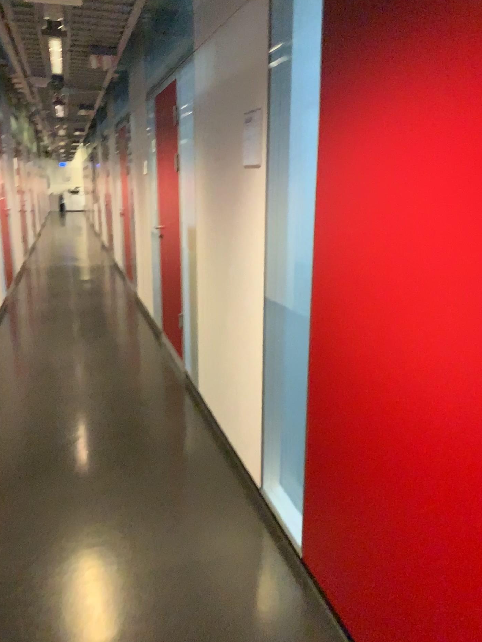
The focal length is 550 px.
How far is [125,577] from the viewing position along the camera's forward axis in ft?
6.67

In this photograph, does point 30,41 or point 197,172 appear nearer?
point 197,172

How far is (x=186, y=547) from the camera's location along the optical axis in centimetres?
221

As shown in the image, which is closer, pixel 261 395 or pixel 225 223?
pixel 261 395

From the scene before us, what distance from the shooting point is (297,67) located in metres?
1.89

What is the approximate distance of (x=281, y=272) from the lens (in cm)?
222

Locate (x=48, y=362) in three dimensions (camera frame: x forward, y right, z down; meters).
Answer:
(4.44, -1.57, 0.33)

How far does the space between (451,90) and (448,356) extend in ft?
1.77

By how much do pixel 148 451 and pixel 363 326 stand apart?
1878 millimetres

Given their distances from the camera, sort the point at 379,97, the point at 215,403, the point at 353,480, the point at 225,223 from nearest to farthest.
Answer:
1. the point at 379,97
2. the point at 353,480
3. the point at 225,223
4. the point at 215,403

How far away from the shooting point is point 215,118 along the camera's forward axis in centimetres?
269

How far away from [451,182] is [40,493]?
2.30m

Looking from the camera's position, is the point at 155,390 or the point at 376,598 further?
the point at 155,390

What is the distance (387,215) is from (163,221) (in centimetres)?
302

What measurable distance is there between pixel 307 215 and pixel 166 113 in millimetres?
2281

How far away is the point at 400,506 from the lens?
1348 millimetres

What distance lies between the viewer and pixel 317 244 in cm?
171

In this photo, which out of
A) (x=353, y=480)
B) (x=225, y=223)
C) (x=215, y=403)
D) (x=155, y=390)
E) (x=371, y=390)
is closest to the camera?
(x=371, y=390)

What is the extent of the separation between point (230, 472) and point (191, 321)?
109 cm

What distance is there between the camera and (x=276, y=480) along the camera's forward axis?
2.44 meters

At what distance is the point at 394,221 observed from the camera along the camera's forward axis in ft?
4.23

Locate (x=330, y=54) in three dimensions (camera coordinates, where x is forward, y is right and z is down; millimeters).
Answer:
(1529, 253, -755)

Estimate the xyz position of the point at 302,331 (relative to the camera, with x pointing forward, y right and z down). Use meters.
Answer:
(2.12, 0.24, 0.04)
